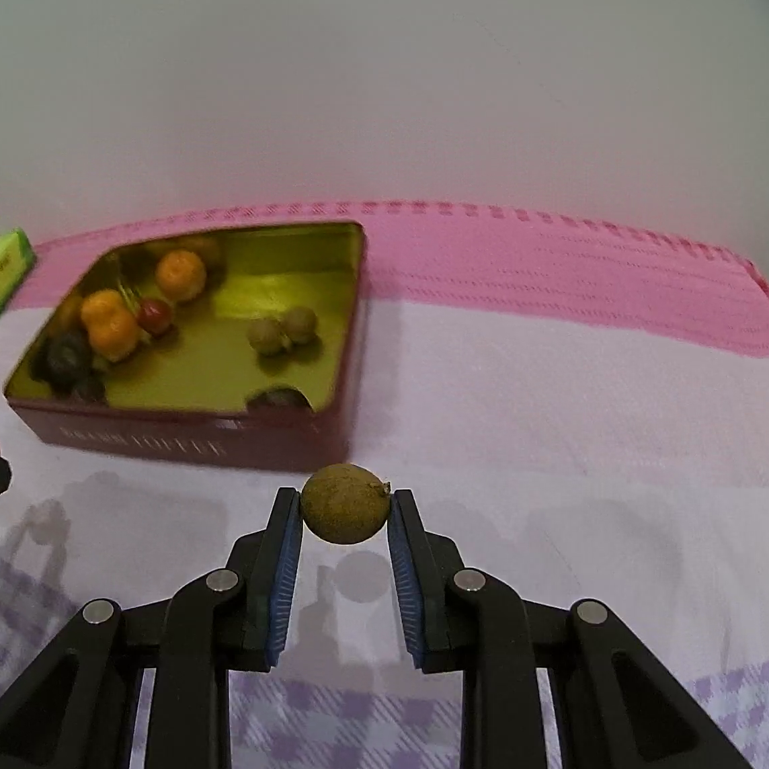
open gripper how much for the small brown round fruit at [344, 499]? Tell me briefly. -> The small brown round fruit at [344, 499]: about 25 mm.
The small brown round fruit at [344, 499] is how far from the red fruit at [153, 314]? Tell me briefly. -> Close to 244 mm.
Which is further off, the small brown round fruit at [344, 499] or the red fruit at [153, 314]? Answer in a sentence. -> The red fruit is farther.
